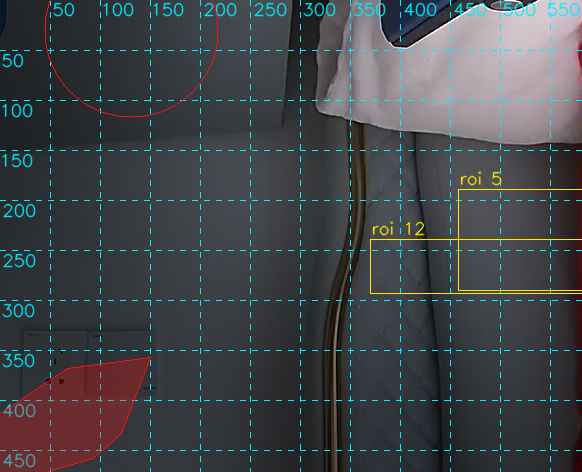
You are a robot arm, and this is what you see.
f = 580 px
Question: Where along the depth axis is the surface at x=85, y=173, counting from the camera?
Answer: About 76.9 centimetres

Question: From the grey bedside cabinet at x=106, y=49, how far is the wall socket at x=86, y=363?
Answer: About 38.4 centimetres

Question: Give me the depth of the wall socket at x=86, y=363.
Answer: About 68.2 centimetres

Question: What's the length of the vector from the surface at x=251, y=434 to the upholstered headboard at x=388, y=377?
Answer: About 20.4 centimetres

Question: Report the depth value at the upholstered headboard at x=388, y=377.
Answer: About 57.4 centimetres

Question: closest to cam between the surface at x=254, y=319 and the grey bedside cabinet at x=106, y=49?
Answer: The grey bedside cabinet at x=106, y=49

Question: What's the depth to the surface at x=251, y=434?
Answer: About 68.1 centimetres

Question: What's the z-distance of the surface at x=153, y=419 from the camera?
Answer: About 67.1 centimetres

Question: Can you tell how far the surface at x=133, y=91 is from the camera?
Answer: About 67.5 centimetres

